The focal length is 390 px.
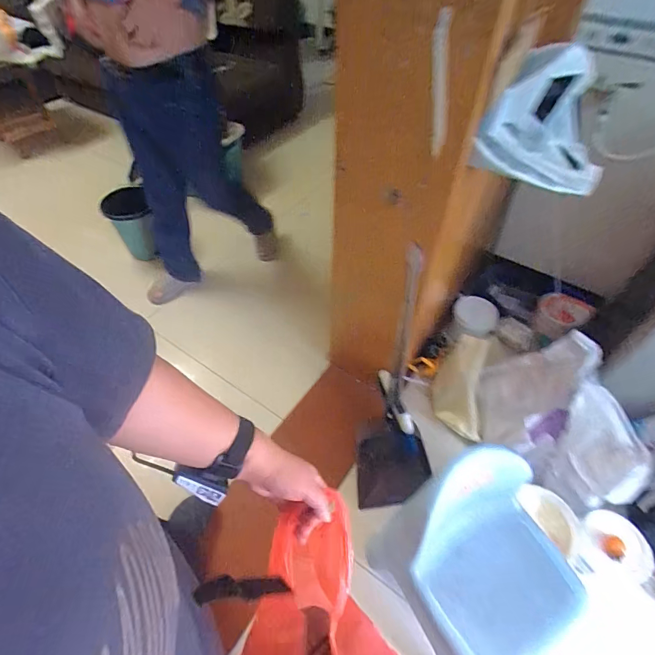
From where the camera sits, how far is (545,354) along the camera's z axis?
1229 mm

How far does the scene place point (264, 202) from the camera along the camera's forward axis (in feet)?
6.95

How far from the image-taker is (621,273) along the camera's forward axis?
1.38 meters

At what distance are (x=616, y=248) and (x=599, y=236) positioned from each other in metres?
0.07

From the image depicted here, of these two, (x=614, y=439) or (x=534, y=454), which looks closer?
(x=614, y=439)

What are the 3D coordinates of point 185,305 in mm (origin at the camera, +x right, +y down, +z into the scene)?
(-599, -94, 1648)

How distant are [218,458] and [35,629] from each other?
315 millimetres

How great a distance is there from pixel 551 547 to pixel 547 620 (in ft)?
0.48

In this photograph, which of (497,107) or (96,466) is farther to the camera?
(497,107)

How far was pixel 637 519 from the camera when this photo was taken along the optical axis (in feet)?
3.68

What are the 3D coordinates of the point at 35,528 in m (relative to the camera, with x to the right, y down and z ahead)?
(-0.116, 0.080, 0.156)

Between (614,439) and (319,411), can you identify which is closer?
(614,439)

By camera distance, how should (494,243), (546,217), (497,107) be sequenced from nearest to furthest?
(497,107) < (546,217) < (494,243)

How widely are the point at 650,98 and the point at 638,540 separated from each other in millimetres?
1227

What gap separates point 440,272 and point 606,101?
2.270 feet

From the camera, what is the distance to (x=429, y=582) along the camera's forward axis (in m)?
0.86

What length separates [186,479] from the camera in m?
0.47

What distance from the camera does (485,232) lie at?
1.62 meters

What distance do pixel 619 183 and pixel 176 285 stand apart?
1764 mm

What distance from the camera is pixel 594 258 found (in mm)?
1457

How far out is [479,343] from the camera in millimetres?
1328

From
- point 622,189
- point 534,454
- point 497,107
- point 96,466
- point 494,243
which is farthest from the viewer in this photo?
point 494,243

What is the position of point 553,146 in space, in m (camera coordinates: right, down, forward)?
(0.458, -0.366, 0.788)
